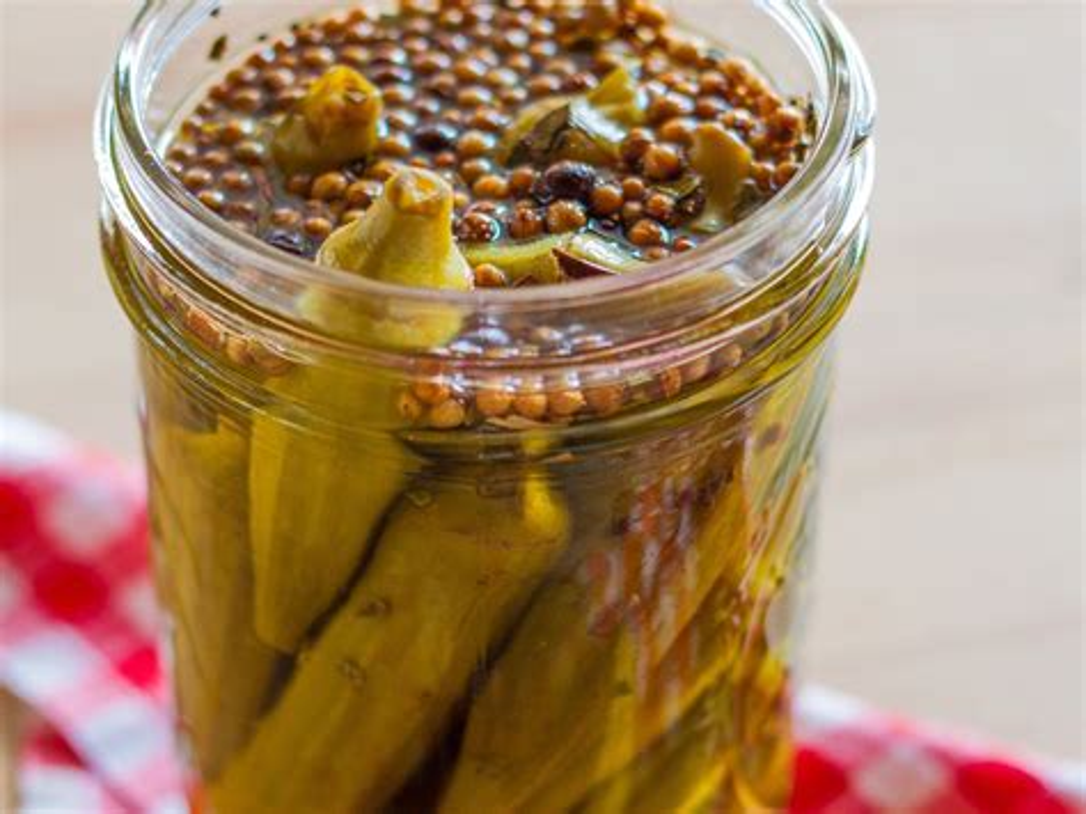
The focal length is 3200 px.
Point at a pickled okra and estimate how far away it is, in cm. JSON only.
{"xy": [342, 468], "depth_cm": 32.4}
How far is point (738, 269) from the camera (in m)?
0.316
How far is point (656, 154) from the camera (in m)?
0.344
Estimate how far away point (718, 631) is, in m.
0.350
